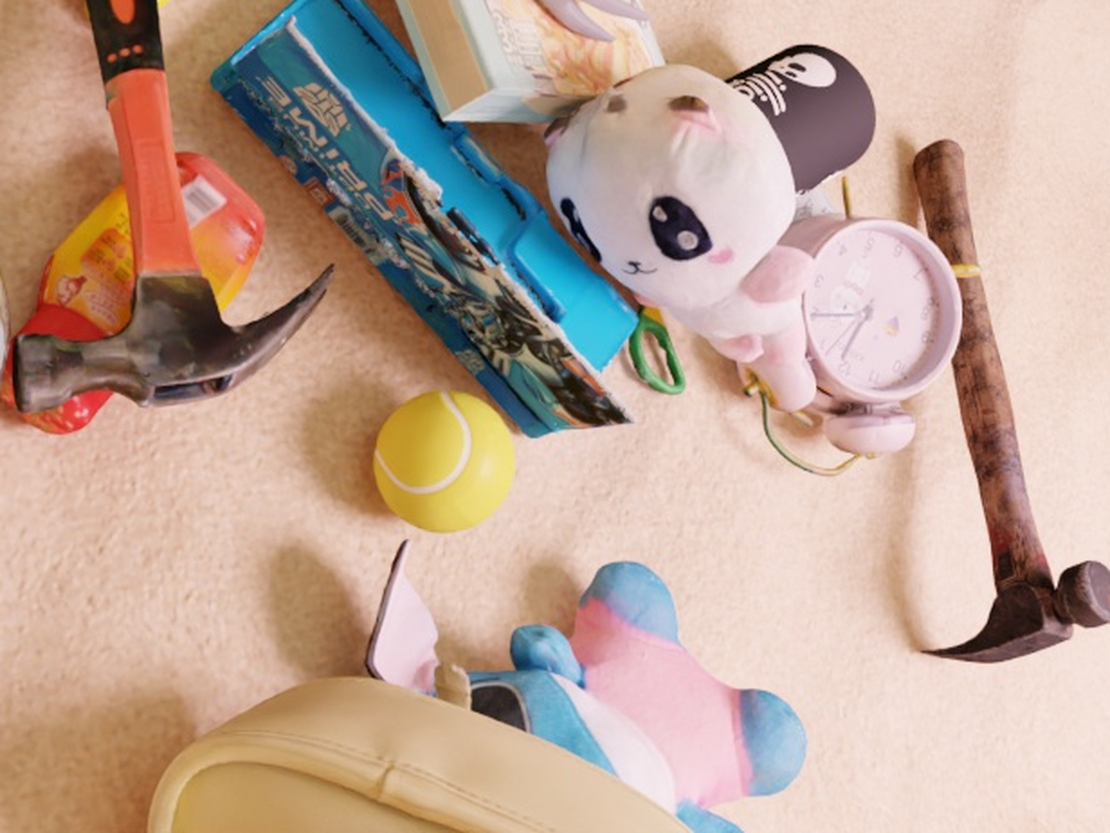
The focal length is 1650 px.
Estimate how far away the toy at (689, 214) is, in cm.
83.8
